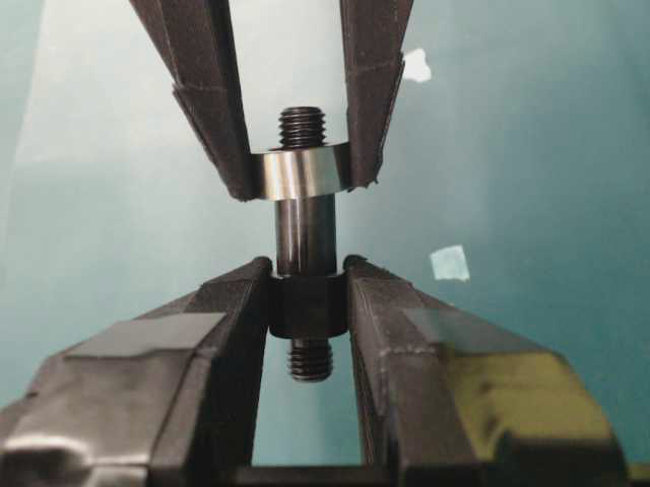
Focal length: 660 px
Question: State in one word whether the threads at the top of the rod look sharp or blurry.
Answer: Sharp

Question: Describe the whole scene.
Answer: Two pairs of dark gripper jaws reach into view over a smooth teal surface. The upper pair holds a shiny metal ring around a dark rod with threaded ends, while the lower pair grips a dark collar on the same rod. Two small pale patches are stuck to the surface on the right.

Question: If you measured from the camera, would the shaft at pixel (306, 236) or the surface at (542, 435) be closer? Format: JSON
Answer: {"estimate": "surface at (542, 435)"}

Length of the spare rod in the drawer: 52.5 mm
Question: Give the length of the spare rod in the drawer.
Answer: 52.5 mm

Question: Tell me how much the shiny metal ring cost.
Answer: The photo can't show its price.

